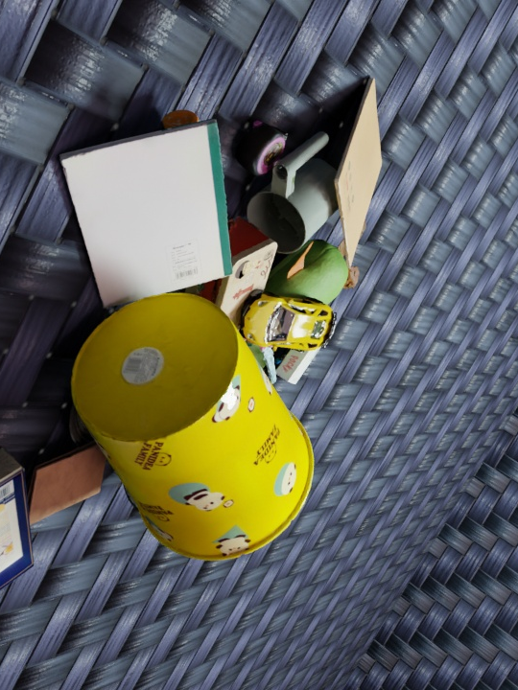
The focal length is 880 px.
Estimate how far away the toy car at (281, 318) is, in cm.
110.6
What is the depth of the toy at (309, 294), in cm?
120.3
